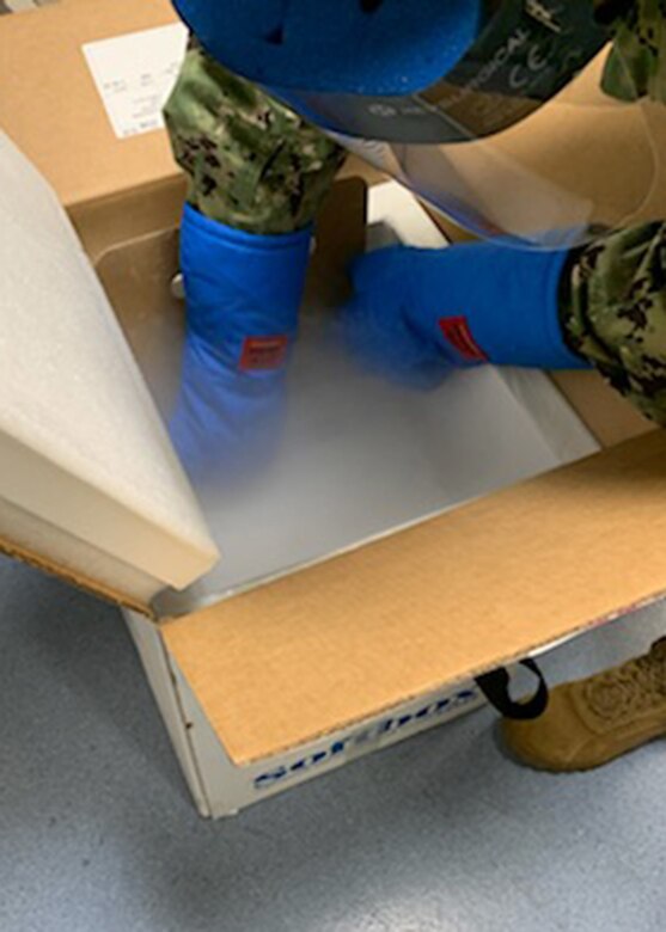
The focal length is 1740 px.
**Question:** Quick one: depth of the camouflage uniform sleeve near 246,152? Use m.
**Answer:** around 1.60 m

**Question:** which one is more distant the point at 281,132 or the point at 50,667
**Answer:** the point at 50,667

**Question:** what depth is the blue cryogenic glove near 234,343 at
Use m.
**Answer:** around 1.80 m

